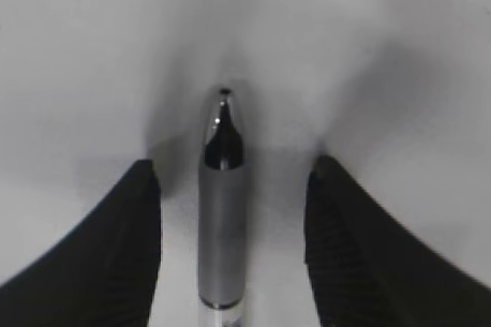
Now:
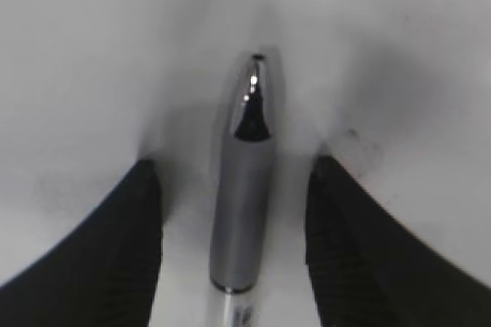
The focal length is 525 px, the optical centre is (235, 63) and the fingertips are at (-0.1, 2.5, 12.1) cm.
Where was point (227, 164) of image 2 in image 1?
[203, 187]
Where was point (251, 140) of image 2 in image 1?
[222, 169]
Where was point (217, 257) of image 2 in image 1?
[203, 276]
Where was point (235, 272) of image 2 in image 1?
[220, 290]
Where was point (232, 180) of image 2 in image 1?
[209, 202]
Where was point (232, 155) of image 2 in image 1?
[206, 180]
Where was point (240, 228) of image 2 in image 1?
[221, 249]
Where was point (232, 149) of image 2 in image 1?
[205, 174]
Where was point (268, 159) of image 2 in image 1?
[243, 182]
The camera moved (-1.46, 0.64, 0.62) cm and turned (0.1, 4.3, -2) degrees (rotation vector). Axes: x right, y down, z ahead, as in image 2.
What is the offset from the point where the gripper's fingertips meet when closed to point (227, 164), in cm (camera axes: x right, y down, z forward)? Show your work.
Same point in image 1: (203, 187)
Lens distortion: small
With the camera's turn undone = (203, 187) rotated by (-0.1, -4.3, 2) degrees = (159, 187)
Parallax in x = 159 - 227 = -68 px
Pixels from centre = 159 - 235 = -76 px
Depth = (focal length × move right - pixels from centre × move ahead) / parallax = (525 × (-1.46) - (-76) × 0.62) / (-68) = (-766.5 - (-47.12)) / (-68) = -719.38 / (-68) = 10.6 cm
Right of the camera = (x - centre x) × depth / focal length = (227 - 235) × 10.6 / 525 = -0.2 cm
Down from the camera = (y - centre y) × depth / focal length = (164 - 63) × 10.6 / 525 = 2.0 cm
Offset = (right, down, depth) - fingertips = (-0.2, 2.0, 10.6) - (-0.1, 2.5, 12.1) = (-0.1, -0.5, -1.5) cm
Between the fingers? maybe
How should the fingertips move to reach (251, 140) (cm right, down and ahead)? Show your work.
Same point in image 1: (222, 169)
Lens distortion: small
With the camera's turn undone = (222, 169) rotated by (-0.1, -4.3, 2) degrees = (179, 169)
Parallax in x = 179 - 251 = -72 px
Pixels from centre = 179 - 235 = -56 px
Depth = (focal length × move right - pixels from centre × move ahead) / parallax = (525 × (-1.46) - (-56) × 0.62) / (-72) = (-766.5 - (-34.72)) / (-72) = -731.78 / (-72) = 10.2 cm
Right of the camera = (x - centre x) × depth / focal length = (251 - 235) × 10.2 / 525 = 0.3 cm
Down from the camera = (y - centre y) × depth / focal length = (140 - 63) × 10.2 / 525 = 1.5 cm
Offset = (right, down, depth) - fingertips = (0.3, 1.5, 10.2) - (-0.1, 2.5, 12.1) = (0.4, -1.0, -1.9) cm
Between the fingers? maybe
